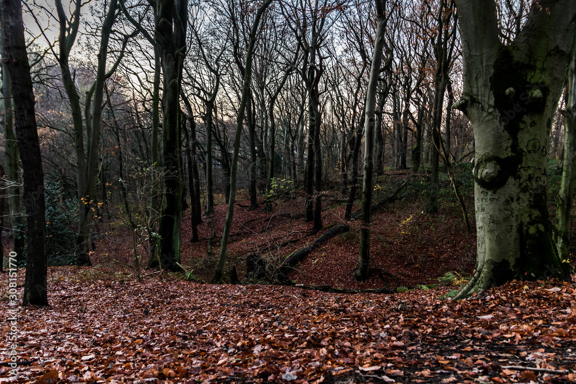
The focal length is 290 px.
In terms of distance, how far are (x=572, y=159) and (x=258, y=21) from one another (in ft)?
27.9

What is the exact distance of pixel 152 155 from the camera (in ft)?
37.4

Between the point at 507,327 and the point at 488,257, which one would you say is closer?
the point at 507,327

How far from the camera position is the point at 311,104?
1321cm

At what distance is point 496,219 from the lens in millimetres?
3971

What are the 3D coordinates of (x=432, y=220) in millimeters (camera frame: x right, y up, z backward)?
(6162, -1200, -12406)

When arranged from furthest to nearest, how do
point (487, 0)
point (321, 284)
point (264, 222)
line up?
1. point (264, 222)
2. point (321, 284)
3. point (487, 0)

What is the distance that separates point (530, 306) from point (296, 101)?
23068mm

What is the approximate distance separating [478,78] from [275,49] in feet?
51.8

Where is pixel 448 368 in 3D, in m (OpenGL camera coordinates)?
(1.27, -1.40, -2.31)

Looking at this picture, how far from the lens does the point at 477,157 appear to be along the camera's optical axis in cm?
421

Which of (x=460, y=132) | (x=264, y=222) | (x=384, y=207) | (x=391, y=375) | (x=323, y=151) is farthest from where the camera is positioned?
(x=323, y=151)

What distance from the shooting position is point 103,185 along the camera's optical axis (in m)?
21.9

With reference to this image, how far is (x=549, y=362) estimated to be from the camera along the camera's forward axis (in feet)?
6.88

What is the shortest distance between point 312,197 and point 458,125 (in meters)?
15.0

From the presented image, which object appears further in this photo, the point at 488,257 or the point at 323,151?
the point at 323,151

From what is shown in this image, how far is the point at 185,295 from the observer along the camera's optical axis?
6.78m

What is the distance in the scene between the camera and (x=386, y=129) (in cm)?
2719

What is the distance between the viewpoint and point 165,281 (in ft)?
27.6

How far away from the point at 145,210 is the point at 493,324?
7.84 meters

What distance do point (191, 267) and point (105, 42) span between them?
929cm

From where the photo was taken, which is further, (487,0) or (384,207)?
(384,207)

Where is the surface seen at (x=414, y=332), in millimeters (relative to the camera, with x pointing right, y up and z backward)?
(1393, -1548, -3213)
